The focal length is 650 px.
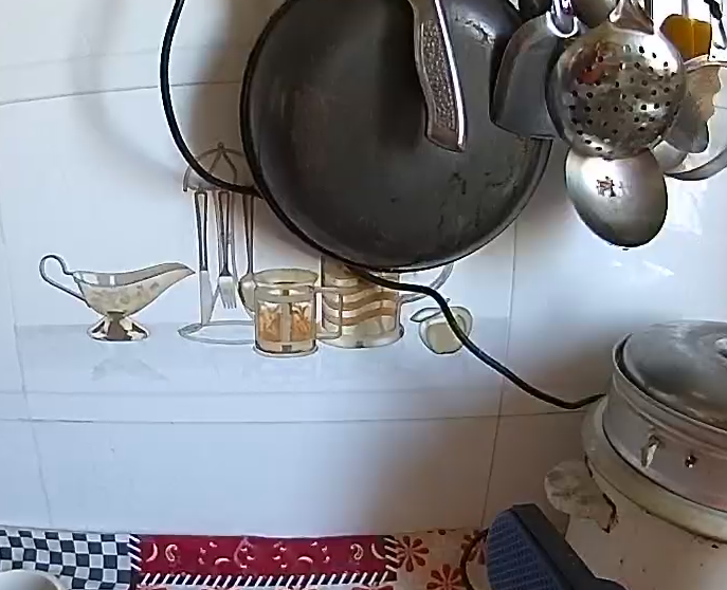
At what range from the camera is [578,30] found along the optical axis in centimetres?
43.0

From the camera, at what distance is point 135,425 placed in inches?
22.19

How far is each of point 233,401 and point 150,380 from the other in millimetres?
76

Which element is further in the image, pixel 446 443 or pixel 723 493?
pixel 446 443

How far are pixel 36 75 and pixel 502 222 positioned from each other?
1.296 ft

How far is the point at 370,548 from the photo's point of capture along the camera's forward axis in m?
0.609

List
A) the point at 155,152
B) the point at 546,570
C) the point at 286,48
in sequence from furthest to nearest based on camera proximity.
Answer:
the point at 155,152
the point at 286,48
the point at 546,570

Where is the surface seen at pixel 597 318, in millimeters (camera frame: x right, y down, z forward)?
(222, 20, 588)

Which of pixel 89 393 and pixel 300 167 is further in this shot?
pixel 89 393

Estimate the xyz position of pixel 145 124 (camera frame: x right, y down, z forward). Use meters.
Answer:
(-0.171, -0.140, 0.494)

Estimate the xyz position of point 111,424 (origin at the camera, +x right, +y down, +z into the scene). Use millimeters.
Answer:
(-229, 120, 560)

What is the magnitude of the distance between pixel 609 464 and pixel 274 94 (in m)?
0.361

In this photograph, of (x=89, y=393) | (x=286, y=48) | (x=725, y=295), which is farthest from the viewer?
(x=725, y=295)

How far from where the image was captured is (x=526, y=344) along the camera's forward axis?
586 mm

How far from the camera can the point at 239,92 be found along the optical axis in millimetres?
498

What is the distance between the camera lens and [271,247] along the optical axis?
1.754ft

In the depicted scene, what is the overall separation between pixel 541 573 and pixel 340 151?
0.380 metres

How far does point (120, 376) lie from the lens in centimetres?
54.9

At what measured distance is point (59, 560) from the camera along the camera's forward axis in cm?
57.0

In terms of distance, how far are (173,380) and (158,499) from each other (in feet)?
0.427

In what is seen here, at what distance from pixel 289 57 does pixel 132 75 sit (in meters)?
0.143

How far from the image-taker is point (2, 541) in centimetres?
56.7

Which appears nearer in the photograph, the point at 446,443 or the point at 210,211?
the point at 210,211
